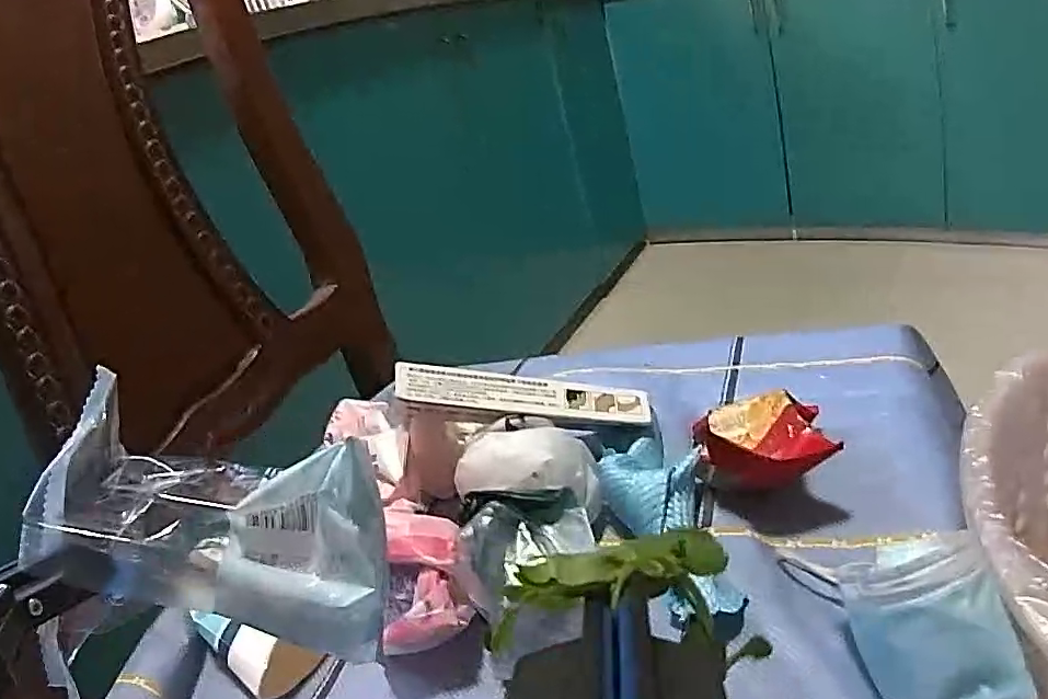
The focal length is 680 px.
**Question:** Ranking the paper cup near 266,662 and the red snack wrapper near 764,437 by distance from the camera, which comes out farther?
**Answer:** the red snack wrapper

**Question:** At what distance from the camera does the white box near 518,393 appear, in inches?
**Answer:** 12.6 in

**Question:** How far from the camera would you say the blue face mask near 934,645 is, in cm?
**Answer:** 19.0 cm

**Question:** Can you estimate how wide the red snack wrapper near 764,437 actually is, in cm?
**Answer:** 5.8 cm

